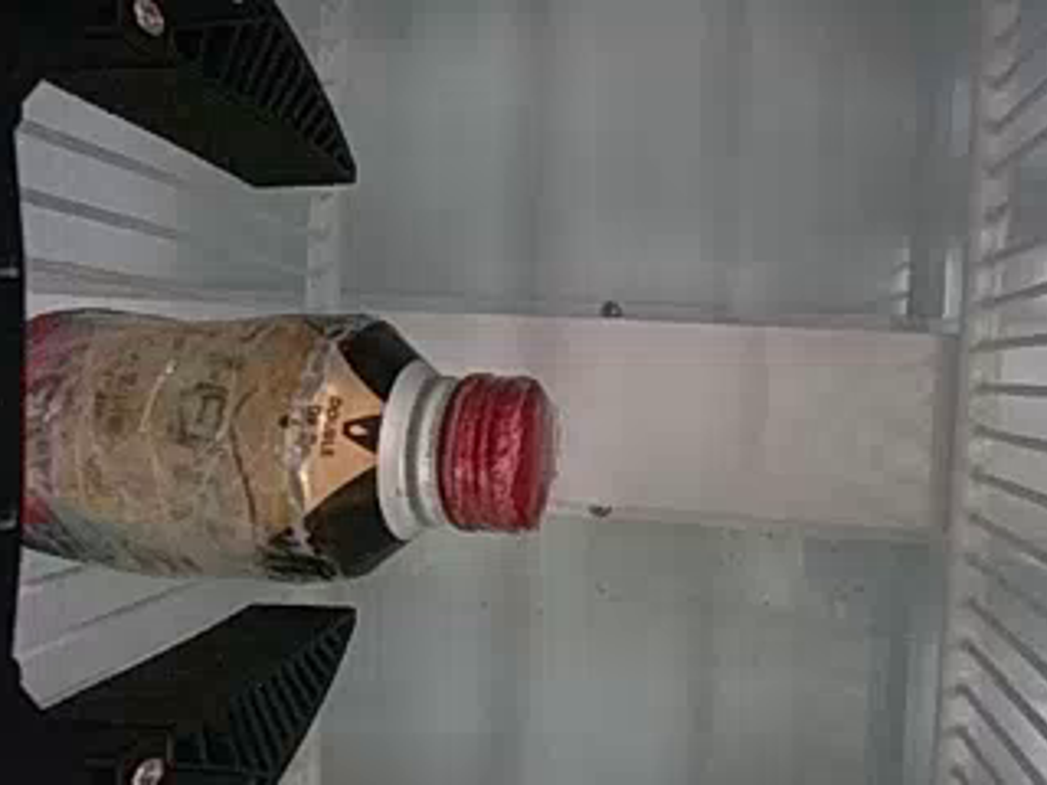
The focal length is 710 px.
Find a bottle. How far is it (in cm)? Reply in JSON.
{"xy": [253, 449], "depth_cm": 14.6}
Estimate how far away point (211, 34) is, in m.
0.121
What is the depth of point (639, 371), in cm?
31.2
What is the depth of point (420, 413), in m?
0.156
